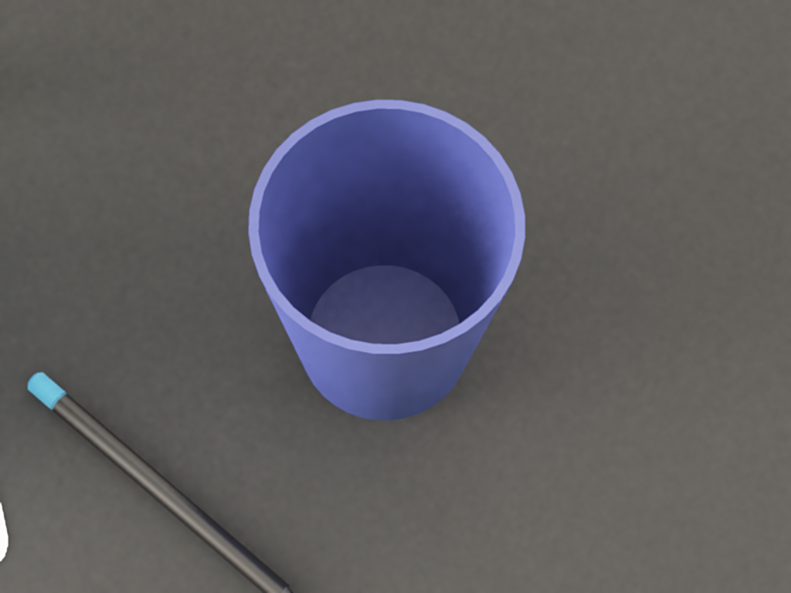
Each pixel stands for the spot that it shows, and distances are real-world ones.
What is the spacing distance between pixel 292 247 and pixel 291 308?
0.063 metres

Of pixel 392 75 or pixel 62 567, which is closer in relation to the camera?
pixel 62 567

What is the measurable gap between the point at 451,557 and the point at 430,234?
0.109 metres

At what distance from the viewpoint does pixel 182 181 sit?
2.552ft

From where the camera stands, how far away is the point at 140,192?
2.546 feet

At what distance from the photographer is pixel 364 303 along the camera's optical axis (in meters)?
0.757

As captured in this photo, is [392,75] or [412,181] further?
[392,75]

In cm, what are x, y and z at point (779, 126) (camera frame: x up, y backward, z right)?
(6.2, -78.9, 14.0)

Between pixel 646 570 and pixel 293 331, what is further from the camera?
pixel 646 570

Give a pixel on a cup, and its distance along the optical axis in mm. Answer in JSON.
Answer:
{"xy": [386, 250], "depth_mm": 753}

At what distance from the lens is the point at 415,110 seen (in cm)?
67.5

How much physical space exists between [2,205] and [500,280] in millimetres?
207

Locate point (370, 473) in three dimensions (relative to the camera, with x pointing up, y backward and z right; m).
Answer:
(-0.061, -0.739, -0.009)

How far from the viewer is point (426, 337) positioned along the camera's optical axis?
0.753m

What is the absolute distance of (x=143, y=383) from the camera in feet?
2.459

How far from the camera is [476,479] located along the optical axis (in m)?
0.738

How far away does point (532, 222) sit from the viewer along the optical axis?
77.4 centimetres

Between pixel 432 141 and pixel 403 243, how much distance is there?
2.71 inches
